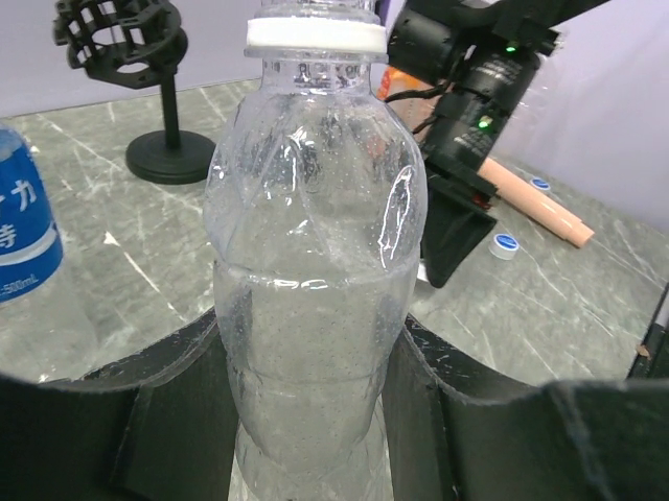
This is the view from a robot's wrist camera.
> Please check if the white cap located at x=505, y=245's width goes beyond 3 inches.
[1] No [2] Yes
1
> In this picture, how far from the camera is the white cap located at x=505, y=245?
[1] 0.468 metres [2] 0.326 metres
1
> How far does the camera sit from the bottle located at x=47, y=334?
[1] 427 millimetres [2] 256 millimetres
2
